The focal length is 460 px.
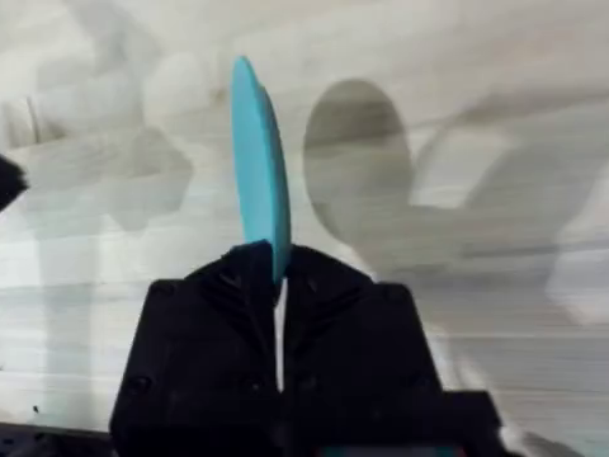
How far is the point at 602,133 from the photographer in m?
0.288

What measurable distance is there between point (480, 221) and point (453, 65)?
10.4 centimetres

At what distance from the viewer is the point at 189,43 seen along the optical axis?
36.3 cm

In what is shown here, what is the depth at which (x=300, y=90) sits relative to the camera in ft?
1.121

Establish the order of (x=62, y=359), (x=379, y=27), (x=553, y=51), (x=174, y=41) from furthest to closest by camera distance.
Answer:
(x=62, y=359) > (x=174, y=41) > (x=379, y=27) > (x=553, y=51)

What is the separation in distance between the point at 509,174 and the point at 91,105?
34.3 centimetres

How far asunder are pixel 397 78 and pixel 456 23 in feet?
0.157

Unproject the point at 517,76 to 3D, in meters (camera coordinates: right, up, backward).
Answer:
(0.132, 0.095, -0.297)

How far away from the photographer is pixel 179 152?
38.1 cm

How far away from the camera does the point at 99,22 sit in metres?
0.387

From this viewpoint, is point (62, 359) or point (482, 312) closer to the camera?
point (482, 312)

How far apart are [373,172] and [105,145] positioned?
23.9cm

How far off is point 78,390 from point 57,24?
35.0cm

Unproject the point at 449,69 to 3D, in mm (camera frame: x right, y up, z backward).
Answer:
(94, 104, -308)

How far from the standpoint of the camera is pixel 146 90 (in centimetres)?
38.2

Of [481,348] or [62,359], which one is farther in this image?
[62,359]

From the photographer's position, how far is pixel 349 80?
329 mm

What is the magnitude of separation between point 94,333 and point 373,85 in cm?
34.1

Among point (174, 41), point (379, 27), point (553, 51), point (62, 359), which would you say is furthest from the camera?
point (62, 359)

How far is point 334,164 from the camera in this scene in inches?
13.47

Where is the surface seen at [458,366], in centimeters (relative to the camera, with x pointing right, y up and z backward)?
(10.8, -9.7, -33.6)

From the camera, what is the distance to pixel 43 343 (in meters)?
0.461

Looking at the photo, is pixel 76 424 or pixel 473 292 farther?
pixel 76 424
